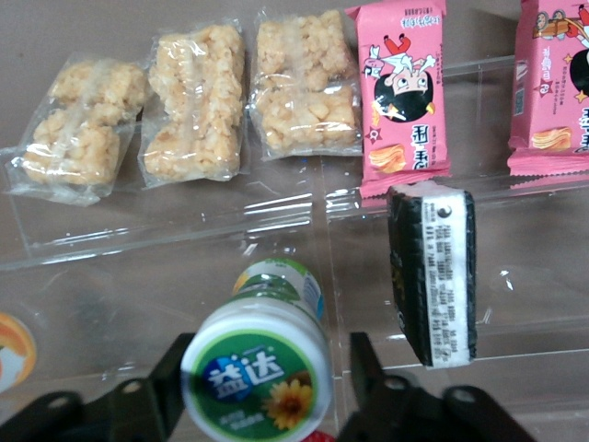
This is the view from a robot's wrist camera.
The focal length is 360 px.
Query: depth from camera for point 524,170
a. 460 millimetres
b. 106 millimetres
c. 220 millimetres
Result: c
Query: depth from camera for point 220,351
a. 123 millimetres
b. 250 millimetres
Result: a
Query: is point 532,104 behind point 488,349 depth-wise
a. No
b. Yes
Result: a
